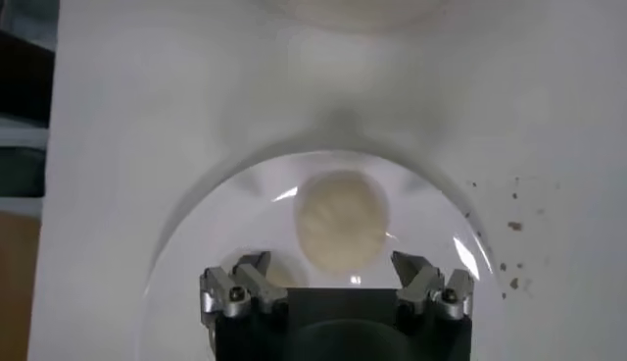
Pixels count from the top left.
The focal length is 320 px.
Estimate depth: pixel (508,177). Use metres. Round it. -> roughly 0.32 m
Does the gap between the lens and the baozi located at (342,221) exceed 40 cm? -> no
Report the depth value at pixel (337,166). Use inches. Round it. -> roughly 11 in
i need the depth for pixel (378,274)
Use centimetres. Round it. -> roughly 30 cm
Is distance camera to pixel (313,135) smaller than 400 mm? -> yes
